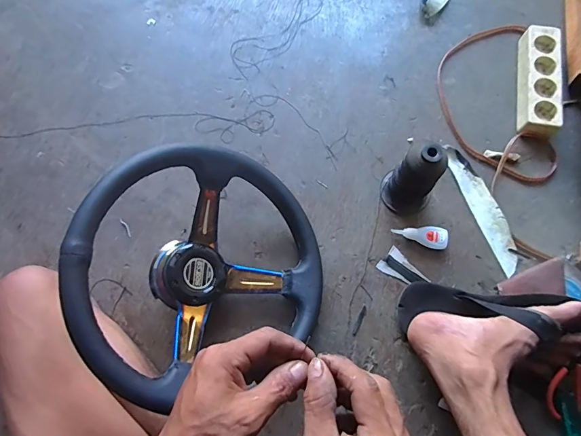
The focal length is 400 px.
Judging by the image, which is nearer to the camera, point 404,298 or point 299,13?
point 404,298

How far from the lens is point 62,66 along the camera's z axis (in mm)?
749

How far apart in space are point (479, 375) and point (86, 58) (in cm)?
83.6

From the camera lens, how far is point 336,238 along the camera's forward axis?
2.085ft

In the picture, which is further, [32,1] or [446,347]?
[32,1]

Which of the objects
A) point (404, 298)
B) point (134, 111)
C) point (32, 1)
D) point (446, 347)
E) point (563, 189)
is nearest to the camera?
point (446, 347)

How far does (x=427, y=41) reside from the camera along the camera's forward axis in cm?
74.0

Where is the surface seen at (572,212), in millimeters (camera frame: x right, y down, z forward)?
(455, -9, 638)

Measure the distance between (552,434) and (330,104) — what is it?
1.962 feet

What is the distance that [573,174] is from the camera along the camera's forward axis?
0.65 m

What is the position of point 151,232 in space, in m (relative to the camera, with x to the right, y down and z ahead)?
(-0.229, 0.024, 0.650)

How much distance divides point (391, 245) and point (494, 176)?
209mm

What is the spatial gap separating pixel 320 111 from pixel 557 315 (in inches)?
18.60

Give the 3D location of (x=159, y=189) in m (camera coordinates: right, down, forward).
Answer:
(-0.222, -0.048, 0.673)

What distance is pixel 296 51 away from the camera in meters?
0.75

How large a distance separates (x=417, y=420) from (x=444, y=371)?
0.385 ft

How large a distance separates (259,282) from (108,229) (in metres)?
0.27

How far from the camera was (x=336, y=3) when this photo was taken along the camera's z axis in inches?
30.55

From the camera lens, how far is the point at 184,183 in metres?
0.67

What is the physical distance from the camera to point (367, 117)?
27.50 inches

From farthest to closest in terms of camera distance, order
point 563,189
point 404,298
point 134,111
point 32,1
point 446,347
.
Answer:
point 32,1
point 134,111
point 563,189
point 404,298
point 446,347

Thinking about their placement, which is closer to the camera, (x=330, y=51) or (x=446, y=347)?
(x=446, y=347)

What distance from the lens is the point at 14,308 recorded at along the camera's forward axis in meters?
0.49
